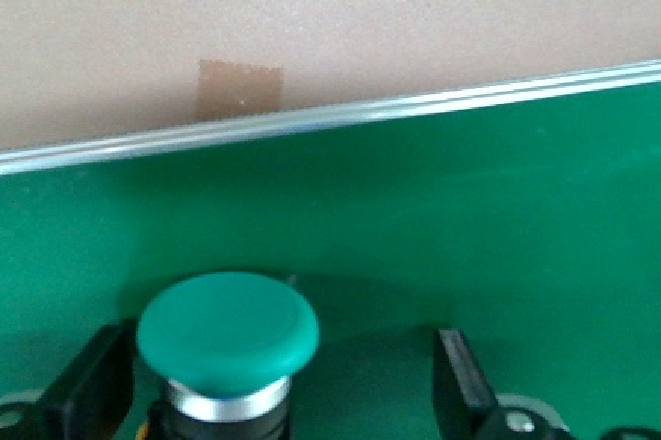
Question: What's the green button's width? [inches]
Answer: 1.5 in

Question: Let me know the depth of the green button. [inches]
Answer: 4.9 in

